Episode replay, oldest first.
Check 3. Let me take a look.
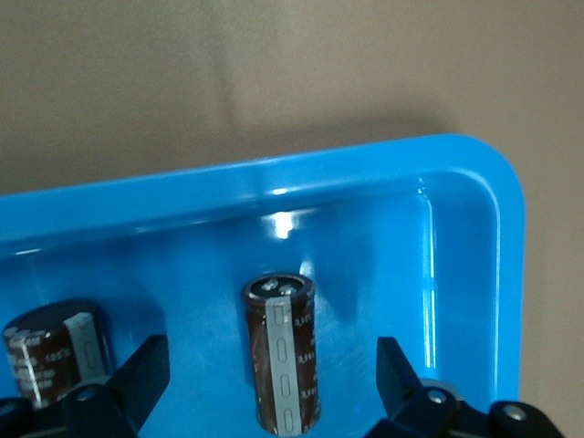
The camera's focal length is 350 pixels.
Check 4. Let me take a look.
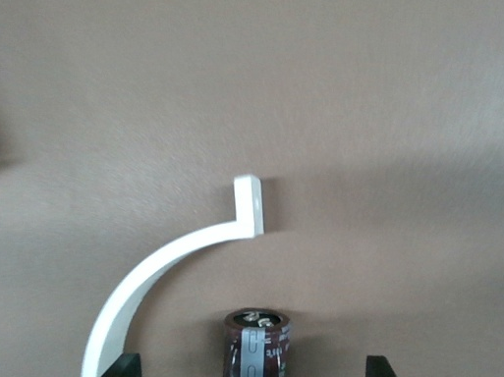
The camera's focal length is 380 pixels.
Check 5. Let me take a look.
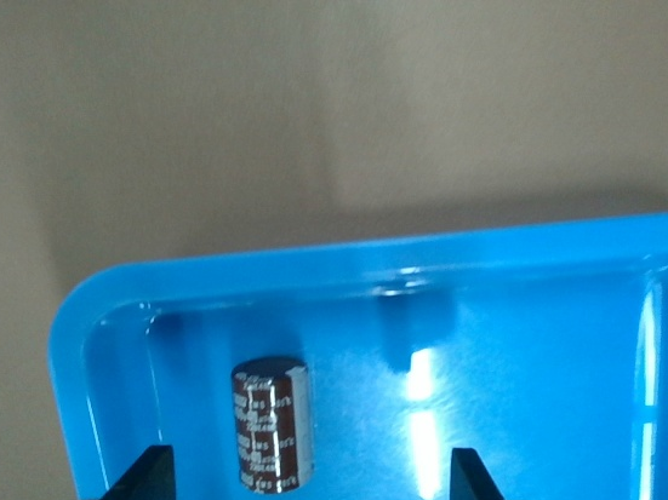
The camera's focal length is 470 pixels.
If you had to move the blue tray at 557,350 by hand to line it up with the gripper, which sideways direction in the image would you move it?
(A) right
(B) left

(B)

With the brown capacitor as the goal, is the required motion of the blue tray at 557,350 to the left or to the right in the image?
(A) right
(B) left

(B)

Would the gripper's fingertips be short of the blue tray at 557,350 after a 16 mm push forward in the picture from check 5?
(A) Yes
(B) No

(A)

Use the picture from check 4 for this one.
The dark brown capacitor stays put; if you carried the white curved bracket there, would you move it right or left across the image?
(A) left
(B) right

(B)

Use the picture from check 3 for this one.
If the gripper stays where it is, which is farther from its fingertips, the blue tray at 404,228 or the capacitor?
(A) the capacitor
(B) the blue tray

(B)

